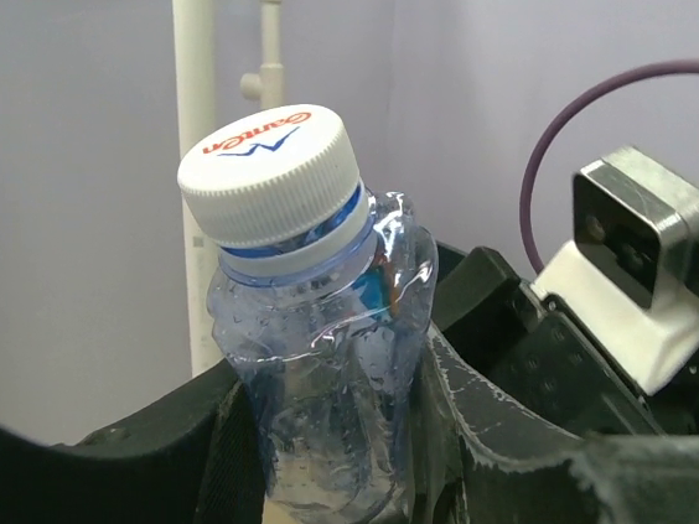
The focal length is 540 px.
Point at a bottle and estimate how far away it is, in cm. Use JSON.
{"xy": [324, 283], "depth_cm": 9.4}
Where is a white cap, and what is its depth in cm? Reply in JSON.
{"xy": [269, 180], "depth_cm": 8.1}
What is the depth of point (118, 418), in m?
0.830
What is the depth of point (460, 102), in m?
0.998
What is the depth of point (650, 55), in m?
0.758
